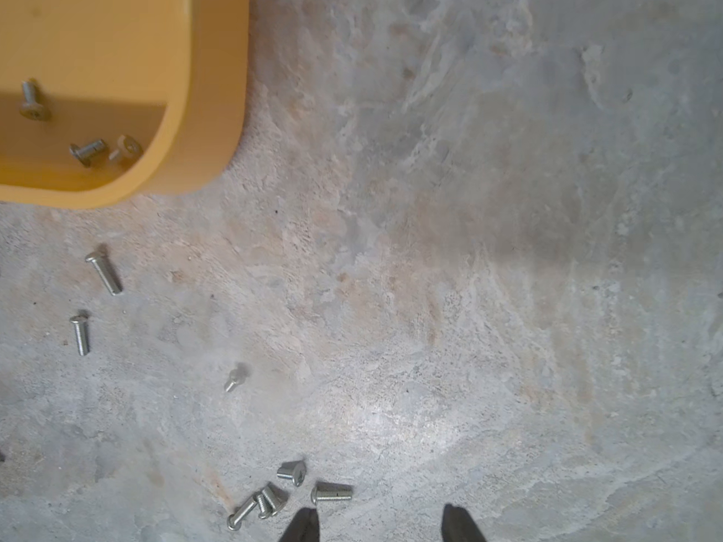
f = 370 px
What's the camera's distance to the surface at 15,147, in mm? ~222 millimeters.
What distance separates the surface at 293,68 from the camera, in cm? ~19.2 centimeters.
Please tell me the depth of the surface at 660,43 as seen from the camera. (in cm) ~16.2 centimeters.
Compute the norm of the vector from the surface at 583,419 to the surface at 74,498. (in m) ~0.326 meters.
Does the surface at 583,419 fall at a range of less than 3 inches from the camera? No.
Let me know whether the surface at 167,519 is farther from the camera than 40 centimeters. No.
